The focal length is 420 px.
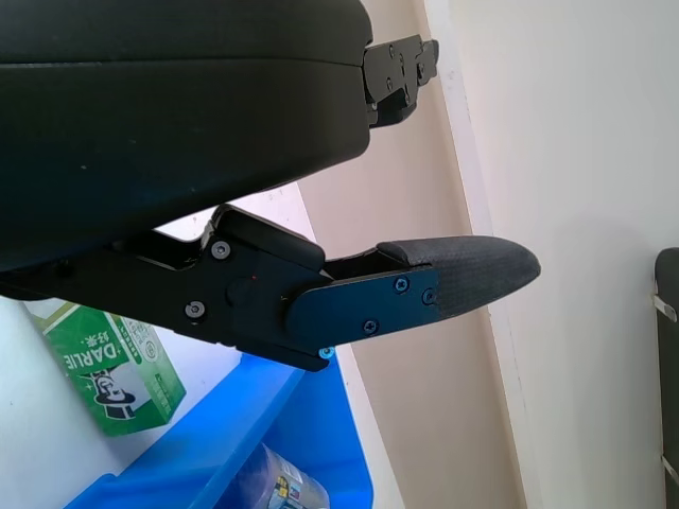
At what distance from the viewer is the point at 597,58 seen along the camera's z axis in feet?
1.91

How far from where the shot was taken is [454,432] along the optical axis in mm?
821

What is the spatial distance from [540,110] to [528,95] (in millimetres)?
29

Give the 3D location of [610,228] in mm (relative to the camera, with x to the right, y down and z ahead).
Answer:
(443, -36, 670)

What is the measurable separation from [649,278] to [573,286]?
123mm

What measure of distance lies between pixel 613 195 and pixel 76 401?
738 millimetres

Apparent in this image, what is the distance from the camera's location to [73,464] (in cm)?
19.7

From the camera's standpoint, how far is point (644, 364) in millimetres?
756

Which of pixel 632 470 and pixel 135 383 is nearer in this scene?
pixel 135 383

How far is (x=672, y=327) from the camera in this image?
69.2 cm

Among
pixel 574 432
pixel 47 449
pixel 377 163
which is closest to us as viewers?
pixel 47 449

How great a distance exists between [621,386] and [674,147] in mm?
442

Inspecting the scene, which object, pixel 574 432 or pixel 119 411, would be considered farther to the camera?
pixel 574 432

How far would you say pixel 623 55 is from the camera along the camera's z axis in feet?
1.90

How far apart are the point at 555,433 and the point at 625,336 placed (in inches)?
9.58

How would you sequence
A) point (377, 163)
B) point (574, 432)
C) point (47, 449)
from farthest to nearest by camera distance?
1. point (574, 432)
2. point (377, 163)
3. point (47, 449)

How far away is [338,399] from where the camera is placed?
32.2cm

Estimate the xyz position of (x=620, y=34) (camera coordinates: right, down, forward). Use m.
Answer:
(0.391, -0.300, 0.571)

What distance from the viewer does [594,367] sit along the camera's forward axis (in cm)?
76.6

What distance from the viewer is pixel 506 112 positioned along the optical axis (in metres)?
0.62

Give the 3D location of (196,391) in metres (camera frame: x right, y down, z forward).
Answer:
(-0.097, 0.097, 0.285)

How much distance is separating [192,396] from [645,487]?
102.4 centimetres

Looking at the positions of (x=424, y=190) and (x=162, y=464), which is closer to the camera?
(x=162, y=464)
